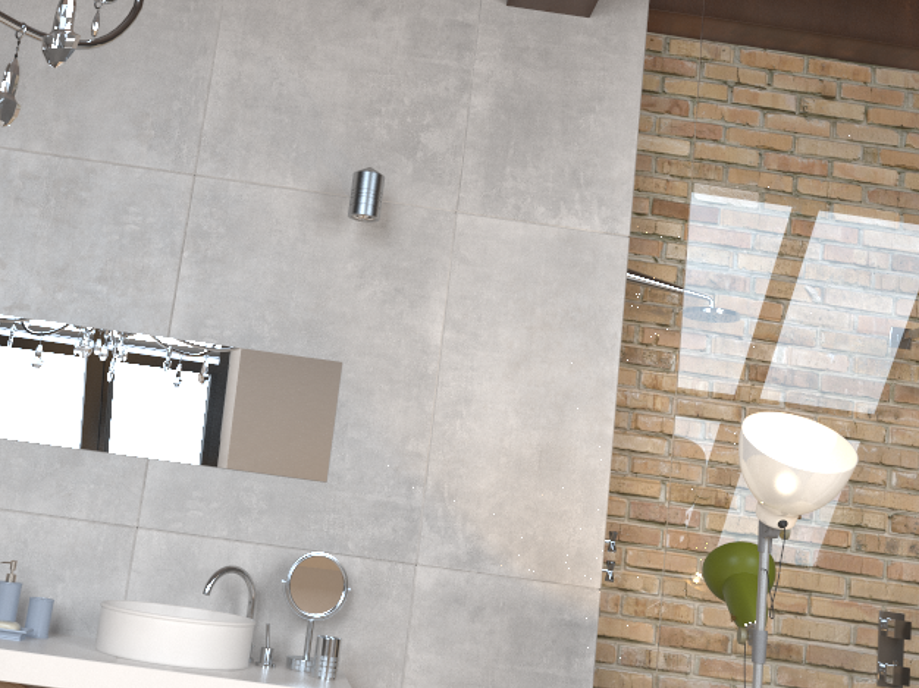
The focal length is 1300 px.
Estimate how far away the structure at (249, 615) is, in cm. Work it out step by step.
Endpoints: (210, 575), (272, 664)
Physical size: about 31.8 cm
Size in pixels = sqrt((272 - 210)^2 + (664 - 575)^2) = 108 px
Distance = focal length * physical size / size in pixels = 1300 * 31.8 / 108 = 382.8 cm
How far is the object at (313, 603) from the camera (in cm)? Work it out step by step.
Endpoints: (337, 562), (288, 667)
Physical size: about 34.6 cm
Size in pixels = sqrt((337 - 288)^2 + (667 - 562)^2) = 116 px
Distance = focal length * physical size / size in pixels = 1300 * 34.6 / 116 = 387.8 cm
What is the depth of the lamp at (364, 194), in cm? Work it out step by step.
Endpoints: (371, 168), (364, 221)
Physical size: about 17.2 cm
Size in pixels = sqrt((371 - 364)^2 + (221 - 168)^2) = 53 px
Distance = focal length * physical size / size in pixels = 1300 * 17.2 / 53 = 421.9 cm
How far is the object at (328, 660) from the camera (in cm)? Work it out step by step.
Endpoints: (329, 635), (323, 680)
Physical size: about 13.0 cm
Size in pixels = sqrt((329 - 323)^2 + (680 - 635)^2) = 45 px
Distance = focal length * physical size / size in pixels = 1300 * 13.0 / 45 = 375.6 cm
